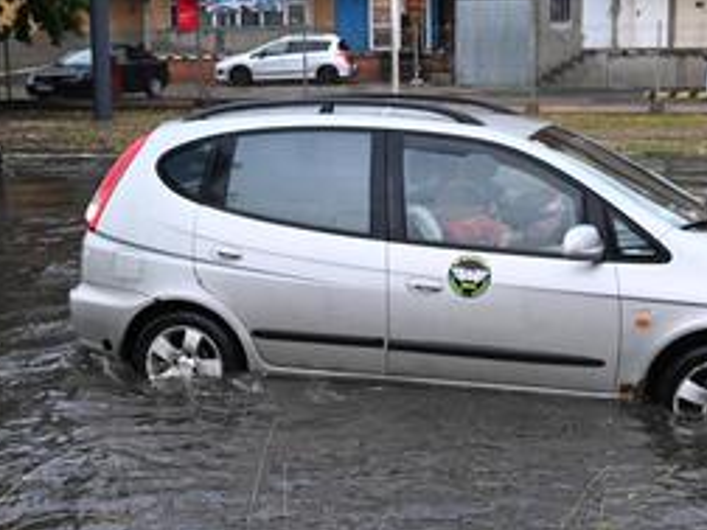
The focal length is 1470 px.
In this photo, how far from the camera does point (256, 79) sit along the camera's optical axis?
43.7 metres

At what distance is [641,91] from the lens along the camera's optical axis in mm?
40286

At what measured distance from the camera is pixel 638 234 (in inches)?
289

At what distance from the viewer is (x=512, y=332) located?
7388 millimetres

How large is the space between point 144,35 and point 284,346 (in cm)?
4454

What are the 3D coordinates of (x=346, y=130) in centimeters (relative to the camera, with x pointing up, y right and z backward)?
(71, -4, -779)

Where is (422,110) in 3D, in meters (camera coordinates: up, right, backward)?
(0.83, 0.37, -7.96)

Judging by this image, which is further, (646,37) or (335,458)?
(646,37)

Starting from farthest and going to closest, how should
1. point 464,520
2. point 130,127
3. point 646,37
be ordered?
point 646,37 > point 130,127 > point 464,520

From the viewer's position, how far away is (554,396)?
7568mm

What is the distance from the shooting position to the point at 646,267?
723 cm

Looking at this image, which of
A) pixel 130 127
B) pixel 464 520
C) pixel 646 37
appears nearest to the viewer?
pixel 464 520

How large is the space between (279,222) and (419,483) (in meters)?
1.88

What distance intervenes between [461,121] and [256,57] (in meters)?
36.6

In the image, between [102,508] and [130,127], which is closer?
[102,508]

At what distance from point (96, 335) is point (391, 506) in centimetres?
262

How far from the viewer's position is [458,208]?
7.57m

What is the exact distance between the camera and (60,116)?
3069 centimetres

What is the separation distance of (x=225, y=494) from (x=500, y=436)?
1.48 meters

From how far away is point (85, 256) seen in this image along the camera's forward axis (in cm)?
834

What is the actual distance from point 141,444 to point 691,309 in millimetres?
2765

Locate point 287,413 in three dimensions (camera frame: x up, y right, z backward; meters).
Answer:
(-0.76, -0.34, -7.49)
